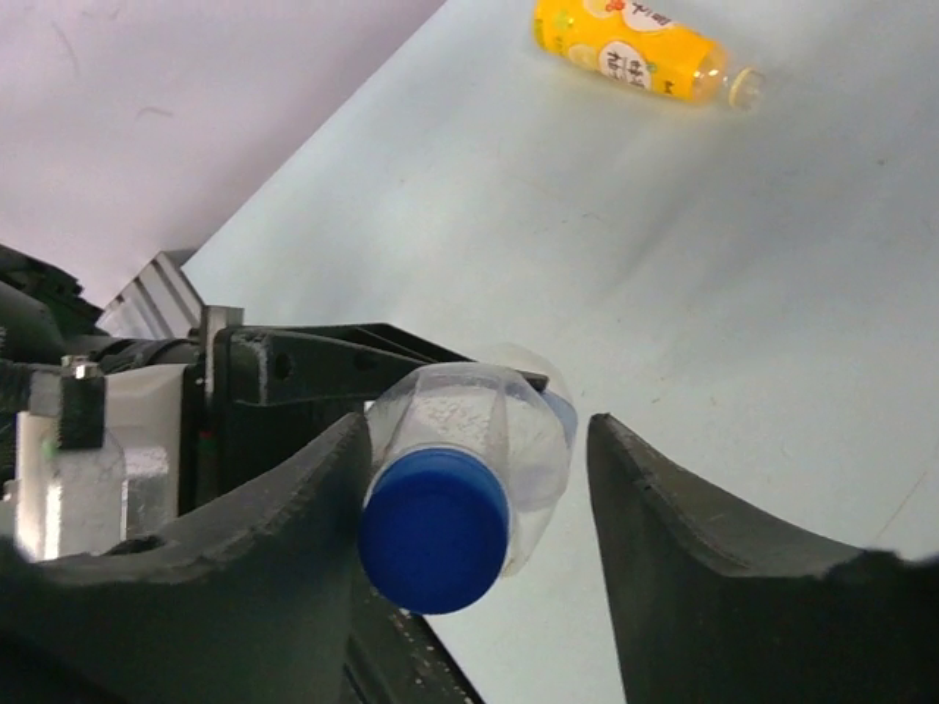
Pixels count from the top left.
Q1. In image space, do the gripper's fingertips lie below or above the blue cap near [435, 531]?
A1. The gripper's fingertips appear above the blue cap near [435, 531] in the photo.

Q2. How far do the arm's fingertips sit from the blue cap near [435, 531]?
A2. I estimate 1.5 inches.

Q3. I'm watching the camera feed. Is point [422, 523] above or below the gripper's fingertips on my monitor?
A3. Point [422, 523] appears below the gripper's fingertips in the 2D image.

